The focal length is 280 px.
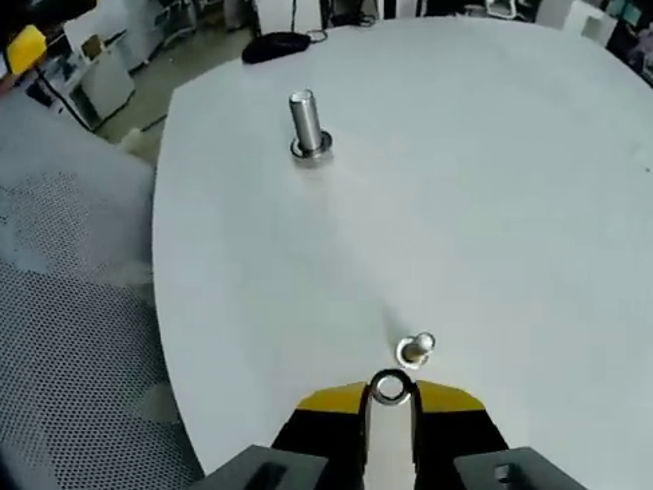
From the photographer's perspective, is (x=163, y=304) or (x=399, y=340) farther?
(x=163, y=304)

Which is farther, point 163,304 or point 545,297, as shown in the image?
point 163,304

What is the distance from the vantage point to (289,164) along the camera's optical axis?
24.7 centimetres

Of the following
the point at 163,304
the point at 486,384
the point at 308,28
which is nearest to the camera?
the point at 486,384

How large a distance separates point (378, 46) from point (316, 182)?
0.285m

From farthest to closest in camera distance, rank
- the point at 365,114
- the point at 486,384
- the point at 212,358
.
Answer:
the point at 365,114, the point at 212,358, the point at 486,384

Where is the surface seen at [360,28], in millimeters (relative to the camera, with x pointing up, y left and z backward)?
(384, -39, -393)

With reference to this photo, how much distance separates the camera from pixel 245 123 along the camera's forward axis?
291mm

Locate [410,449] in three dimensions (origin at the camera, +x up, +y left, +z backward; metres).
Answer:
(-0.122, -0.044, -0.132)

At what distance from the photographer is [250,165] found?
0.256 metres

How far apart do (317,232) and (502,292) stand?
139 millimetres

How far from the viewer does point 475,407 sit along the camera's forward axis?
73 millimetres

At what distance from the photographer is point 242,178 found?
0.817 ft

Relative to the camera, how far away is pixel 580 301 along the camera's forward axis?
5.77 inches

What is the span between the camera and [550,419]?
0.116 m

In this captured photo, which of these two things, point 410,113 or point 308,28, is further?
point 308,28

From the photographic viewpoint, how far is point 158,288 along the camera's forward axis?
21.4 cm

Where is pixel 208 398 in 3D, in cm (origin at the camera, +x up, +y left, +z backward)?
(-10.4, 8.9, -16.6)

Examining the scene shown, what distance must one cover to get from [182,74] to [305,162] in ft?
9.994

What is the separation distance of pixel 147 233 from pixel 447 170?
297 millimetres

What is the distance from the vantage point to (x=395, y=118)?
25.6 centimetres

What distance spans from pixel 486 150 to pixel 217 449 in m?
0.332

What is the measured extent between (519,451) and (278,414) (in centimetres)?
14.6
